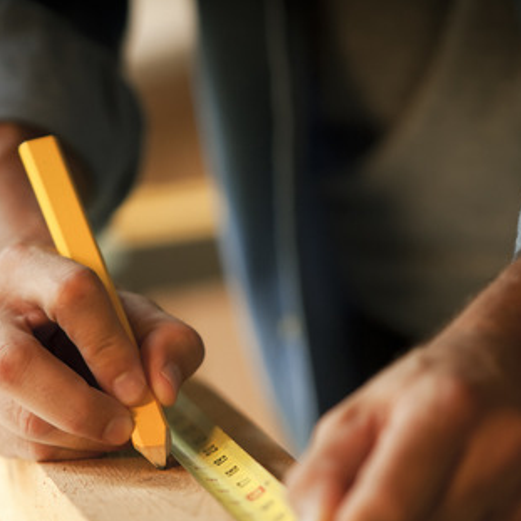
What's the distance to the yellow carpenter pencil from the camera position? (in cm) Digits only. 73.8
